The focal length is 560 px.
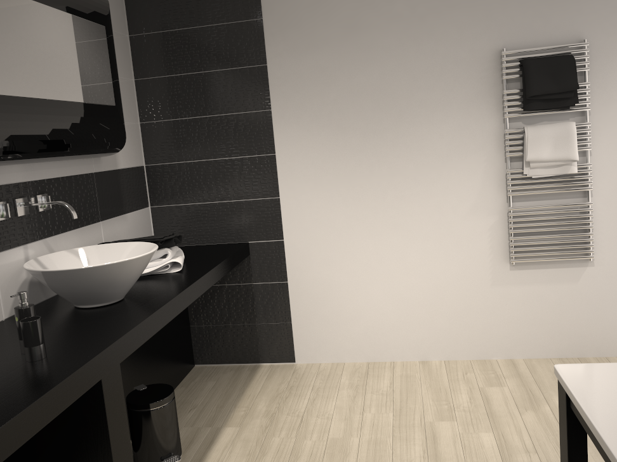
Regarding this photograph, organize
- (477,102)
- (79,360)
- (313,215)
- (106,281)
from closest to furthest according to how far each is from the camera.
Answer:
(79,360) < (106,281) < (477,102) < (313,215)

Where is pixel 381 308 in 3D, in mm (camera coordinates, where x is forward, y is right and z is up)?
(3646, 468, -498)

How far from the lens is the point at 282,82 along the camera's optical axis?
137 inches

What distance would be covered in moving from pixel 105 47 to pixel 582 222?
2.82 meters

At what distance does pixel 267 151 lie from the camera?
358cm

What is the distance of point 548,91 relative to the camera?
313 centimetres

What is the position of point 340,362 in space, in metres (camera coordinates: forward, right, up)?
(3.75, 0.21, -0.87)

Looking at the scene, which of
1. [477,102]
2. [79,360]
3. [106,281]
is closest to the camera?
[79,360]

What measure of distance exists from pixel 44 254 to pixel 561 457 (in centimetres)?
230

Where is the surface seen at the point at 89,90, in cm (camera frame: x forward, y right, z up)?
(261, -103, 66)

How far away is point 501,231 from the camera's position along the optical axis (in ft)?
11.3

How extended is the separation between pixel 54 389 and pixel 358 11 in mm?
2684

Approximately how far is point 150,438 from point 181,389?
910 mm

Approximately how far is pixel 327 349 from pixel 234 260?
92cm

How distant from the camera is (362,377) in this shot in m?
3.50

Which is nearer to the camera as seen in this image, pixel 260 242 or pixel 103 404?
pixel 103 404

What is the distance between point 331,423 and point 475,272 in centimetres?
129

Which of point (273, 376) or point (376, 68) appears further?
point (273, 376)

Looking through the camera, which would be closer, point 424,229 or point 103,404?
point 103,404

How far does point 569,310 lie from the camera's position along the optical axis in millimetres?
3465

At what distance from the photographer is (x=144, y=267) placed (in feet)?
8.07

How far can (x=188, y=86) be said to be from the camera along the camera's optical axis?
11.8 ft

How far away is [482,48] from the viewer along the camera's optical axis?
10.8ft
